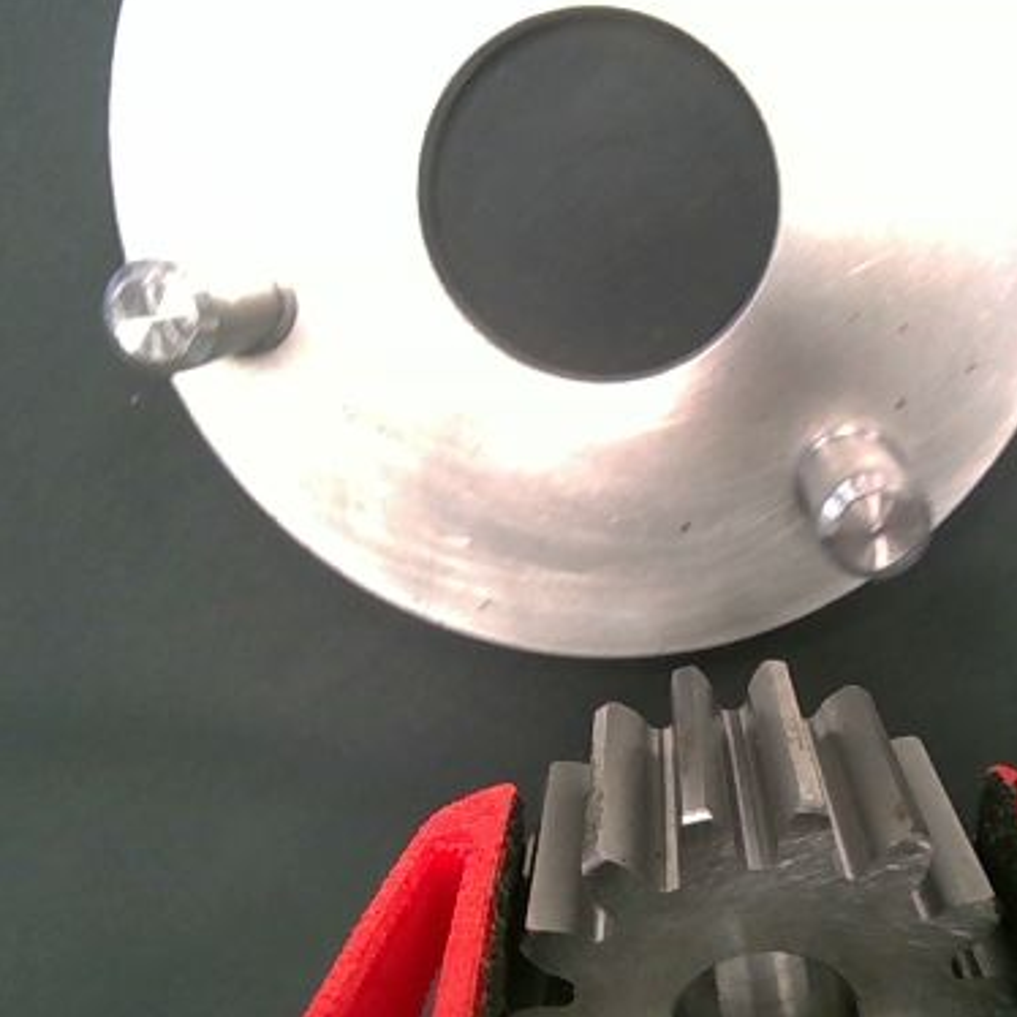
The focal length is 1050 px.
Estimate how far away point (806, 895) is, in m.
0.080
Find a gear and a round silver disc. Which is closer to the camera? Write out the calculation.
Gear: at (765, 909), depth ≈ 8.0 cm
Round silver disc: at (523, 504), depth ≈ 16.0 cm
Depths: 8.0 < 16.0
Closer to the camera: gear
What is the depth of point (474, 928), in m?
0.075
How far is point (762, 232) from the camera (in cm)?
15.0
